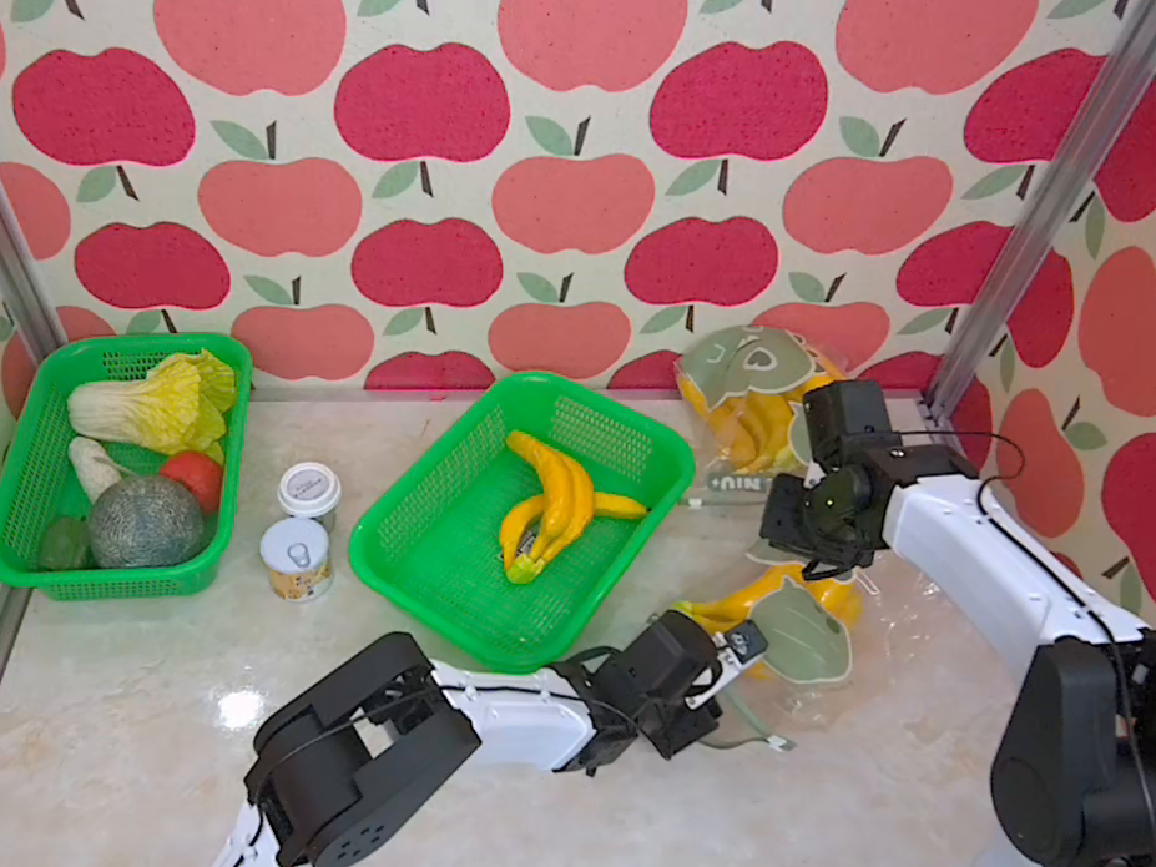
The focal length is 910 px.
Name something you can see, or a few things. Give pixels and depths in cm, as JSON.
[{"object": "white lidded cup", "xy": [309, 490], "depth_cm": 104.8}, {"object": "green netted melon", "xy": [144, 522], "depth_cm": 96.0}, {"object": "red tomato toy", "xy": [191, 468], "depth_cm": 106.6}, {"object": "green basket with vegetables", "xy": [122, 465], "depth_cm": 110.9}, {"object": "white mushroom toy", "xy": [94, 470], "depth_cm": 110.0}, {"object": "empty green plastic basket", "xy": [433, 538], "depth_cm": 107.7}]
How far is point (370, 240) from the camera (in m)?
1.097
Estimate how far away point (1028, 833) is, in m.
0.510
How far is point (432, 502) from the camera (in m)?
1.068
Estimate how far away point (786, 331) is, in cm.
118.2
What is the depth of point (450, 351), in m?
1.233
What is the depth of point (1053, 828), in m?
0.491
